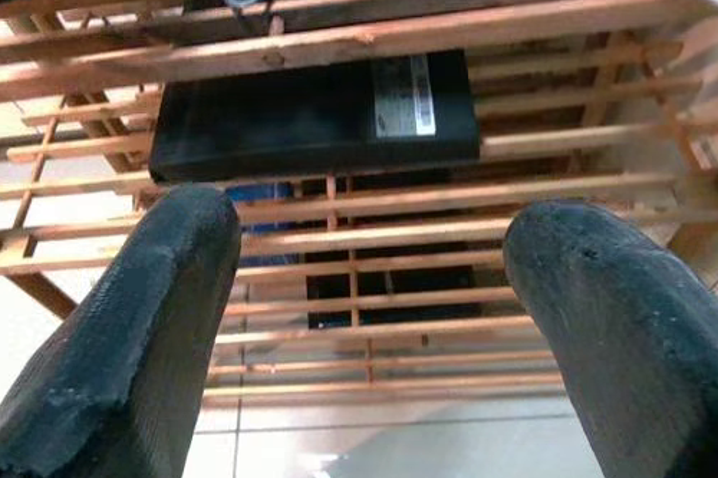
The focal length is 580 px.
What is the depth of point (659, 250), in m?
0.073
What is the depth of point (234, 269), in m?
0.101
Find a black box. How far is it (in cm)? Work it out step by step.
Pixel: (315, 114)
Edges: (152, 142), (474, 106)
Size in the image = √((474 - 152)² + (142 - 106)²) = 324 px
True size ≈ 25.8 cm
Depth = focal length · true size / size in the image = 580 · 25.8 / 324 = 46.2 cm
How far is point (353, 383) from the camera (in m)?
0.787
